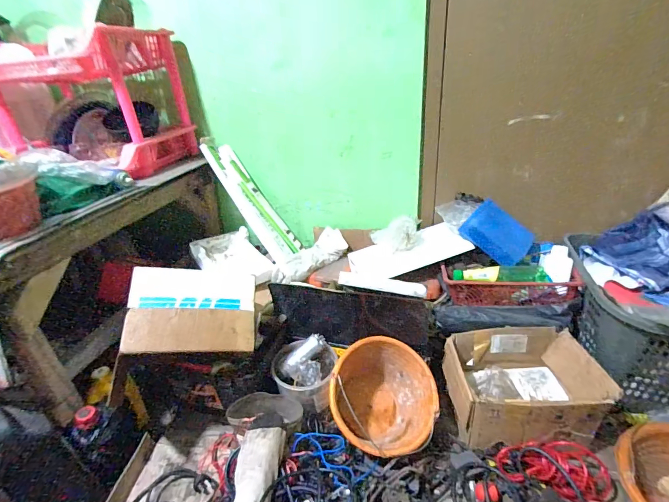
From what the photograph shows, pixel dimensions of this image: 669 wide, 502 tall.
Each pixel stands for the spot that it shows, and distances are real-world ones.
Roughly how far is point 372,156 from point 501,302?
549 mm

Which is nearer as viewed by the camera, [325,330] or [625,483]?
[625,483]

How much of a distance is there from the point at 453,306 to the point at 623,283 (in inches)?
16.31

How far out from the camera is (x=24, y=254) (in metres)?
0.63

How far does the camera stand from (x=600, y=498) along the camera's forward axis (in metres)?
0.68

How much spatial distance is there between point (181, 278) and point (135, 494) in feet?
1.66

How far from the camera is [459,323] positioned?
89.6cm

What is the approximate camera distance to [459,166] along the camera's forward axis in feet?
3.38

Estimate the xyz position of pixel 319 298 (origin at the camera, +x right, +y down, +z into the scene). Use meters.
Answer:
(-0.040, 0.130, 0.936)

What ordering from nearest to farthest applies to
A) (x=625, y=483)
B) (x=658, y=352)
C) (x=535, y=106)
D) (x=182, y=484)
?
(x=625, y=483) < (x=658, y=352) < (x=182, y=484) < (x=535, y=106)

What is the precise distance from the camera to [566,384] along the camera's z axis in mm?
823

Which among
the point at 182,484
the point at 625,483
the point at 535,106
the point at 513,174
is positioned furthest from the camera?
the point at 513,174

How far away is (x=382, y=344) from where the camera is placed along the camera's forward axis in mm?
888

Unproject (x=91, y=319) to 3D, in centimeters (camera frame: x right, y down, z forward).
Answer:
(-60.6, 17.2, 86.0)

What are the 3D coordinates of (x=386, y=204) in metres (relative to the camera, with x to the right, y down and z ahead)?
(0.164, -0.146, 1.086)

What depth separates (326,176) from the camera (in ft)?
3.61

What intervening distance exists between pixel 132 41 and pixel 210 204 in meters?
0.49

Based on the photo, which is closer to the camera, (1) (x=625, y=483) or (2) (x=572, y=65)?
(1) (x=625, y=483)

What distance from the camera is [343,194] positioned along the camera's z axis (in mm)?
1115

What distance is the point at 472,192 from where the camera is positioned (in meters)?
1.05

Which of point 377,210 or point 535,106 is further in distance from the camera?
point 377,210

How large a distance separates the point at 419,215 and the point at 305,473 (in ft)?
2.54

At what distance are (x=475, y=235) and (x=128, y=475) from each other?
3.462ft
